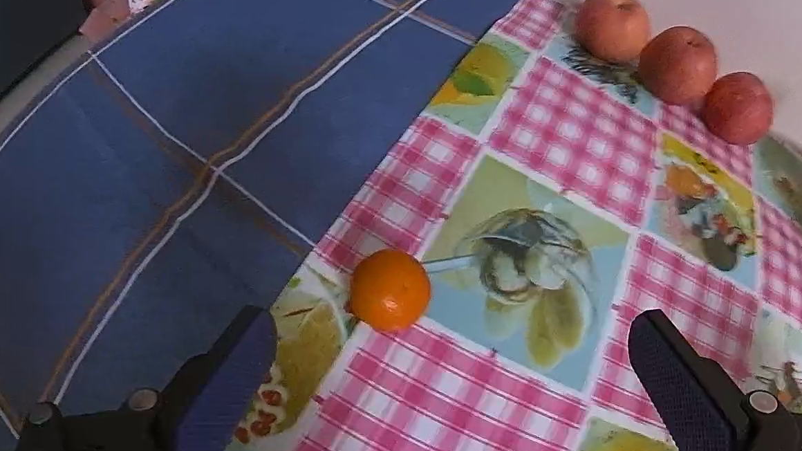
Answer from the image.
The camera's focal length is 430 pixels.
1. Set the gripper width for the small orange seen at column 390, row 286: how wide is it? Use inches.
The small orange seen at column 390, row 286: about 1.5 inches.
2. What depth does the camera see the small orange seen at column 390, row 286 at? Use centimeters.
It's 18.4 centimeters away.
